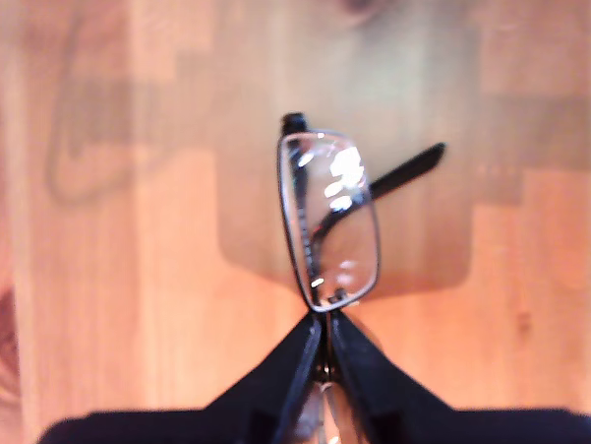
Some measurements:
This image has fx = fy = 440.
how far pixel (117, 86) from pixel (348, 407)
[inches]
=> 4.8
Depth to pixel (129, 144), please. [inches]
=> 5.9
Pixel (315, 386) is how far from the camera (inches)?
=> 4.4
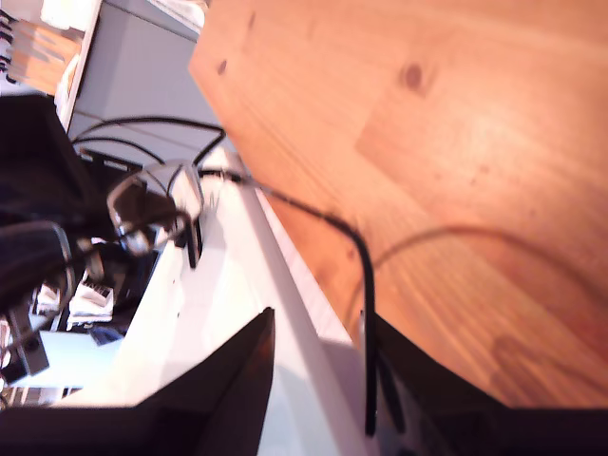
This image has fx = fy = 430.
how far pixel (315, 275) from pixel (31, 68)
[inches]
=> 67.4
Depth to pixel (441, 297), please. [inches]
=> 7.9
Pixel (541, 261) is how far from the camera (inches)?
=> 6.5
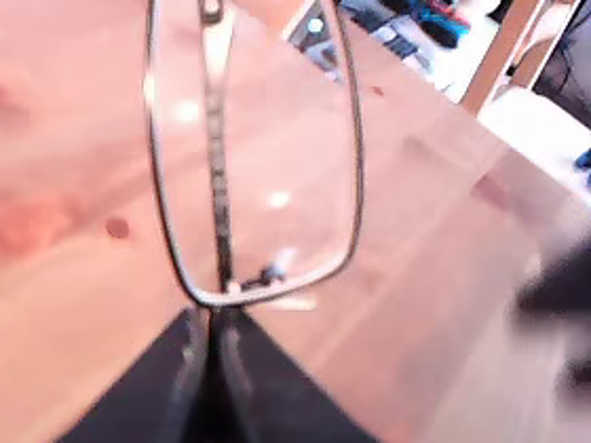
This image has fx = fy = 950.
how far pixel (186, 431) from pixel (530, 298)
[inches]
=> 5.9
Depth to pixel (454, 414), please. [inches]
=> 15.7
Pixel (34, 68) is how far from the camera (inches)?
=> 16.1
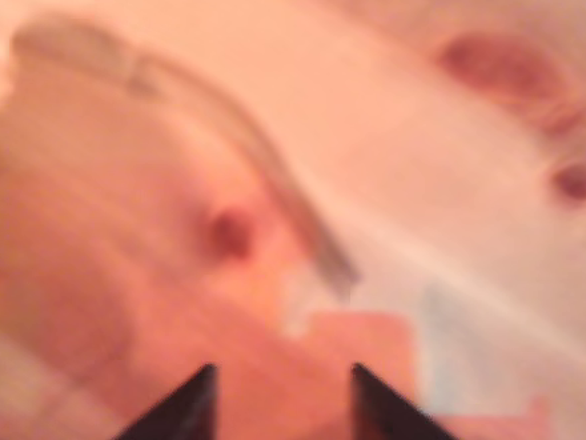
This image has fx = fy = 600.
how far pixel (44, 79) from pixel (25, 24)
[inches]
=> 0.8
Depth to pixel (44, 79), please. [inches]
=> 7.5
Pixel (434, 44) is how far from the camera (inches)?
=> 7.5
